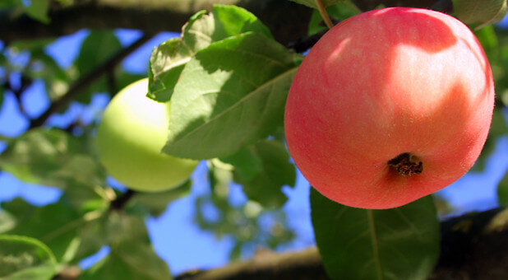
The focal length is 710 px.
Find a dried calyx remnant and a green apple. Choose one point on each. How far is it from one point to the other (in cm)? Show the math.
Dried calyx remnant: pixel (406, 165), depth ≈ 24.0 cm
Green apple: pixel (139, 142), depth ≈ 37.6 cm
Difference across the image ≈ 11.2 cm
Depth difference = 37.6 - 24.0 = 13.6 cm
Straight-line distance = √(difference across the image² + depth difference²) = √(11.2² + 13.6²) = 17.6 cm
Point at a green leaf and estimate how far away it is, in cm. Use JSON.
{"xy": [228, 97], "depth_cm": 27.7}
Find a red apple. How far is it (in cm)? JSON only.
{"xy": [390, 108], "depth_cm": 22.2}
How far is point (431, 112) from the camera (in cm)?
22.3
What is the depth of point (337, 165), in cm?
23.4
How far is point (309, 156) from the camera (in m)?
0.238
